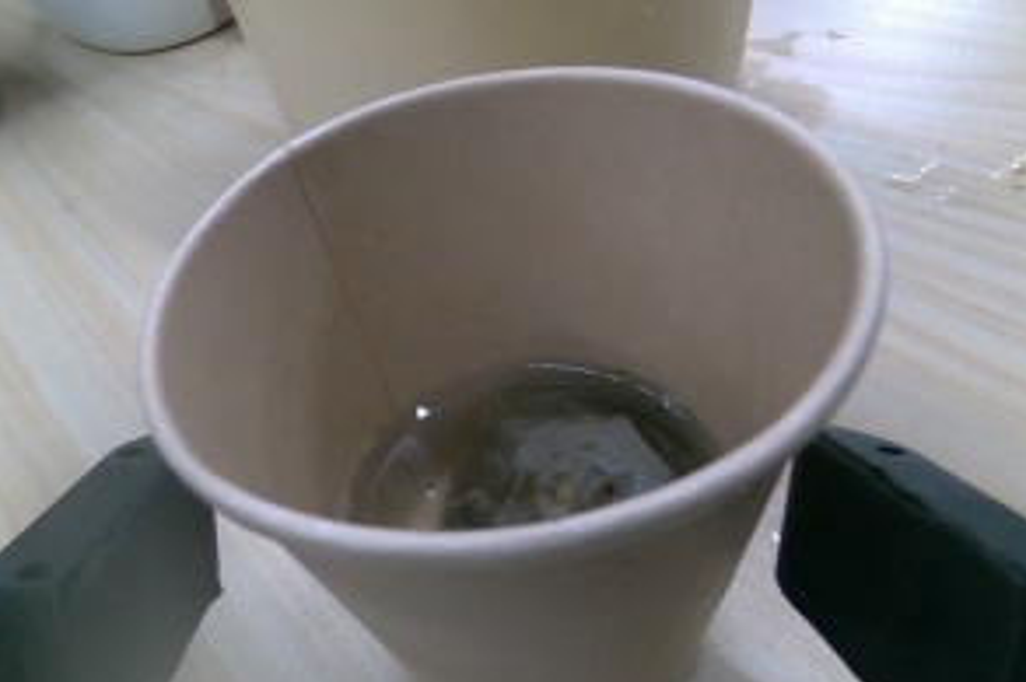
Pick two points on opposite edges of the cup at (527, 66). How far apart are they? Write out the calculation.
Physical size ≈ 12.9 cm
Edges: (264, 66), (740, 66)
Size in the image = 740 - 264 = 476 px
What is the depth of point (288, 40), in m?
0.195
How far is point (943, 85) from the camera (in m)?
0.215
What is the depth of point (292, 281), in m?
0.104
